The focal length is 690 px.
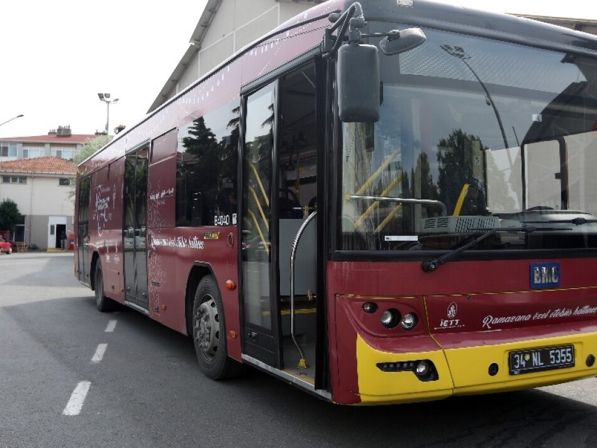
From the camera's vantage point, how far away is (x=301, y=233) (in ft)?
16.5

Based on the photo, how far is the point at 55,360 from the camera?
804cm

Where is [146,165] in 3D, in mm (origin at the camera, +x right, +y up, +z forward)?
(-2019, 777, 9244)

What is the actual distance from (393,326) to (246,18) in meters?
24.5

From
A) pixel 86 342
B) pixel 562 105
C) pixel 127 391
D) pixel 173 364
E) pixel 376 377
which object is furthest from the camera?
pixel 86 342

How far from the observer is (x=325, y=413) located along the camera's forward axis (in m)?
5.51

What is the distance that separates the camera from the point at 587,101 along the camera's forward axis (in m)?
4.96

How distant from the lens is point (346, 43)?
4314 millimetres

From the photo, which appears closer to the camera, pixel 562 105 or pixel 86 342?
pixel 562 105

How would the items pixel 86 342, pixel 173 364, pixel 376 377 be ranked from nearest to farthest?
pixel 376 377, pixel 173 364, pixel 86 342

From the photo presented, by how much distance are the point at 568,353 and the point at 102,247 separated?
30.5 feet

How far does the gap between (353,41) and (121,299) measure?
768 cm

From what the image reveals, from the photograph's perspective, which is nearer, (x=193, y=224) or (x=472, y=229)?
(x=472, y=229)

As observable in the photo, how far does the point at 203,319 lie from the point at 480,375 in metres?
3.41

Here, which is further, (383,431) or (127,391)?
(127,391)

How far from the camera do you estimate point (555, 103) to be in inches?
190

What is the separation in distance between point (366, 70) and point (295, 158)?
1550mm

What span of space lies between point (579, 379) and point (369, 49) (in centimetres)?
259

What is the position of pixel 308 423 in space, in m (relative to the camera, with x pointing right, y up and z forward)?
(0.08, -1.53, 5.30)

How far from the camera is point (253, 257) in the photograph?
18.7 ft

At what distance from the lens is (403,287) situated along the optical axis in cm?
421

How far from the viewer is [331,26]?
4.50 m

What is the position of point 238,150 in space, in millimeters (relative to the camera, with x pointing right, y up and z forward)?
(-537, 659, 6138)
